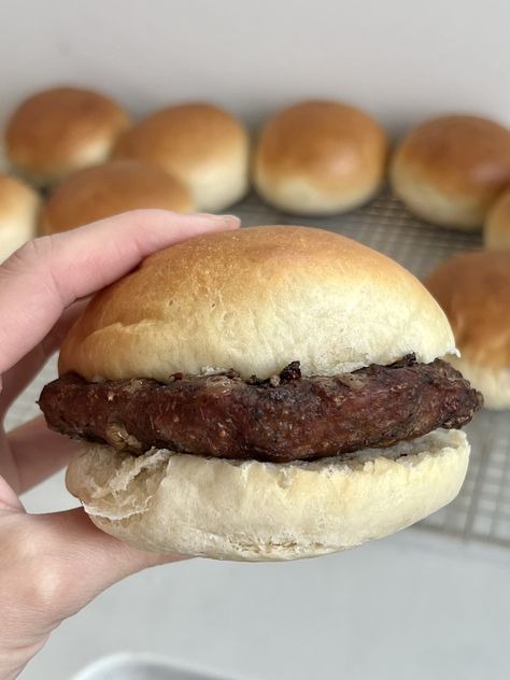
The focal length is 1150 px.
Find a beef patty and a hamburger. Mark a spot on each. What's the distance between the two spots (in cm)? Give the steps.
Beef patty: at (265, 410), depth ~ 27.5 cm
Hamburger: at (263, 398), depth ~ 27.6 cm
Difference across the image ~ 0.3 cm
Depth difference = 27.6 - 27.5 = 0.1 cm
Distance = sqrt(difference across the image**2 + depth difference**2) = sqrt(0.3**2 + 0.1**2) = 0.3 cm
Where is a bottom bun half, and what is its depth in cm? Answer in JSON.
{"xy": [266, 498], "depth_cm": 27.4}
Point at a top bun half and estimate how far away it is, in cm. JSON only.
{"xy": [256, 310], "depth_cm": 28.1}
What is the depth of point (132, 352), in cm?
29.2
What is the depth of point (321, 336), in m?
0.284
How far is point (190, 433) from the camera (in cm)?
28.0
